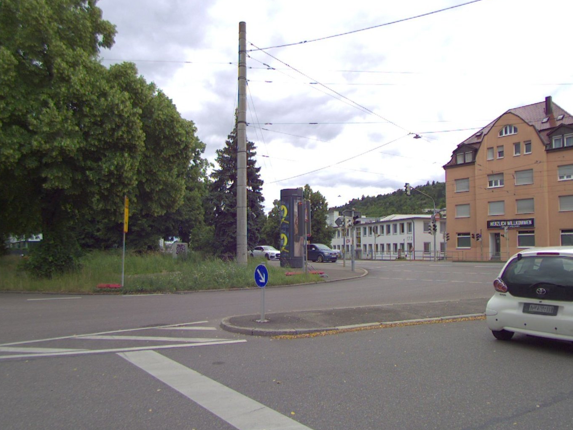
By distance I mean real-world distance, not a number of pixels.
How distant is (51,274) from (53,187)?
3.70 metres

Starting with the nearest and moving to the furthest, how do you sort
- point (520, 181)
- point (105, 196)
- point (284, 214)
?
point (105, 196), point (284, 214), point (520, 181)

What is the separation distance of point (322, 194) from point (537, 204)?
37712 mm

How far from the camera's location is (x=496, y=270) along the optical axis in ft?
20.4

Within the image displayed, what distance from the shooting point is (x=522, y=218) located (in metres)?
48.5

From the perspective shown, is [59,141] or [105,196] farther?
[105,196]

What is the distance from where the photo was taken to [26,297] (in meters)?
11.7

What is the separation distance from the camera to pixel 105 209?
56.5 ft

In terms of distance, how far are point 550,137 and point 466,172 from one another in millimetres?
9193

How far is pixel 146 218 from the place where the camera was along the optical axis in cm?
3556

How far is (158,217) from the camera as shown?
3611 cm

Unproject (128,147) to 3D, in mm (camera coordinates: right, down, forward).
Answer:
(-6154, -2502, 15858)

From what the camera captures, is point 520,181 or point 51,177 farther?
point 520,181

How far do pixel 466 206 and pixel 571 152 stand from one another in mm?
12070

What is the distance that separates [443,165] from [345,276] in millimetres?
41892

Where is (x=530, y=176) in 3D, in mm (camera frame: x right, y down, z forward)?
(27207, -4086, 48392)

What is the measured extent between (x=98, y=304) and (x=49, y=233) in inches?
333

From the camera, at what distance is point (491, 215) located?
5109 cm

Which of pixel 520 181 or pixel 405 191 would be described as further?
pixel 520 181

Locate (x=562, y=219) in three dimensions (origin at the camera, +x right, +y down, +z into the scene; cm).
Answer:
(2939, 52, 4619)

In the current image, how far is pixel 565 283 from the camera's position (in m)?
5.57

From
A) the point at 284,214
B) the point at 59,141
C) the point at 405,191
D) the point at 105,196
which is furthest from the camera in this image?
the point at 405,191

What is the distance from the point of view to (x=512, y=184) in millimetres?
49623
